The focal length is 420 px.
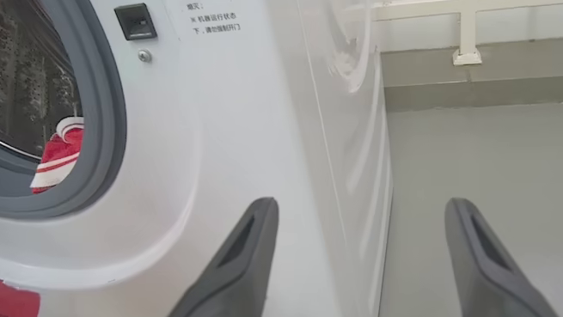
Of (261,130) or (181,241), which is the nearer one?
(261,130)

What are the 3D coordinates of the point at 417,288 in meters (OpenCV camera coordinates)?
(0.206, 0.200, 0.621)

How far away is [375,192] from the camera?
0.583 metres

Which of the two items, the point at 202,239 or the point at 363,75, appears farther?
the point at 363,75

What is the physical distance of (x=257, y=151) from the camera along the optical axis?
0.983ft

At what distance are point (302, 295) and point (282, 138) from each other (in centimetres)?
16.4

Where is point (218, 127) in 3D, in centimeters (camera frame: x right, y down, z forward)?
(-4.2, -2.1, 29.7)

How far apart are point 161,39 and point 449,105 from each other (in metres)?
0.933

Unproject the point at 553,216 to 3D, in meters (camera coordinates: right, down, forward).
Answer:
(0.470, 0.101, 0.670)

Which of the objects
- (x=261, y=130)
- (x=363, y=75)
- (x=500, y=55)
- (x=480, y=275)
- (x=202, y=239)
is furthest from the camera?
(x=500, y=55)

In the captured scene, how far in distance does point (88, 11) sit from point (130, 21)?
0.101ft

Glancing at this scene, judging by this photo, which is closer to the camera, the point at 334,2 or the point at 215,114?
the point at 215,114

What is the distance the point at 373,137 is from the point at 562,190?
424 millimetres

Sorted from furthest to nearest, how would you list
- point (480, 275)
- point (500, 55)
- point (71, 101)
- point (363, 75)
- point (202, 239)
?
point (500, 55), point (71, 101), point (363, 75), point (202, 239), point (480, 275)

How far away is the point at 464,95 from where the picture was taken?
1.039 meters

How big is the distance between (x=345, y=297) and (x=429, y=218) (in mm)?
418

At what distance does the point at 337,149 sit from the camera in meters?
0.374

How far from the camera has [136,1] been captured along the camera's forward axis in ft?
0.932

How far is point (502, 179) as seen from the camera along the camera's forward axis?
782mm

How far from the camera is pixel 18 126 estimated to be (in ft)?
2.229

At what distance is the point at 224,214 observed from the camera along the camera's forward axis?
34.4cm

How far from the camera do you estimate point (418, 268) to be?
2.141 feet

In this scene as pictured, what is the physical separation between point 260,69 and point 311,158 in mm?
77
